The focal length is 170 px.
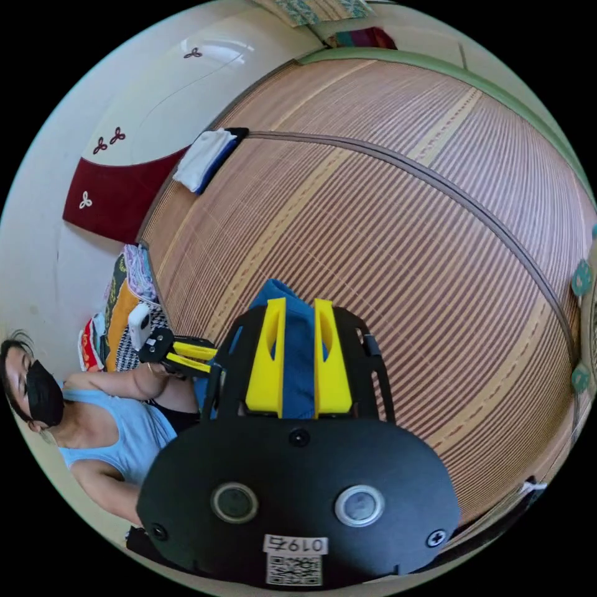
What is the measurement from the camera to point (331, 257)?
0.855ft

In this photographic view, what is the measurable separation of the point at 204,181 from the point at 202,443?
77.3cm

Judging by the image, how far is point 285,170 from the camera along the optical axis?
325 millimetres

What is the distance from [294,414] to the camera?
0.756 ft

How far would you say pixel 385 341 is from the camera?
0.697ft

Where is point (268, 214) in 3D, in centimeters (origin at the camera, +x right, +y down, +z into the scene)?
(-6.0, -18.2, 32.7)

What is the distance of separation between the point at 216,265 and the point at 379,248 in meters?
0.36

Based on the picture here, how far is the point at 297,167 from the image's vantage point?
31.0 centimetres

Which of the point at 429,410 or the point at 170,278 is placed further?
the point at 170,278

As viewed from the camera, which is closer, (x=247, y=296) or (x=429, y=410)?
(x=429, y=410)

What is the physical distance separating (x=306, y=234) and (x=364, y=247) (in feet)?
0.33

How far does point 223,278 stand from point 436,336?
1.347ft

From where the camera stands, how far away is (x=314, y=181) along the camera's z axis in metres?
0.28

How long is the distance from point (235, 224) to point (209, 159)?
42.4 centimetres

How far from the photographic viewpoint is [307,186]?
290 mm

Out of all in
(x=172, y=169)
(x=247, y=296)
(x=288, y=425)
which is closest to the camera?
(x=288, y=425)

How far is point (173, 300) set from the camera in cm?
51.9

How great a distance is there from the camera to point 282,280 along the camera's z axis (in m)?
0.30

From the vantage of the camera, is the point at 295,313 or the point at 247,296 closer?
the point at 295,313

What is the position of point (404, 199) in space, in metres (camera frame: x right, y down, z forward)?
(0.162, -0.158, 0.209)

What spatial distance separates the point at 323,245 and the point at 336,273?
0.173ft

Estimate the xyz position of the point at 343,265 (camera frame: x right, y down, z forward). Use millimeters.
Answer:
(67, -56, 248)

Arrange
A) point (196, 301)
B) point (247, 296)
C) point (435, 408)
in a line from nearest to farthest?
point (435, 408) < point (247, 296) < point (196, 301)
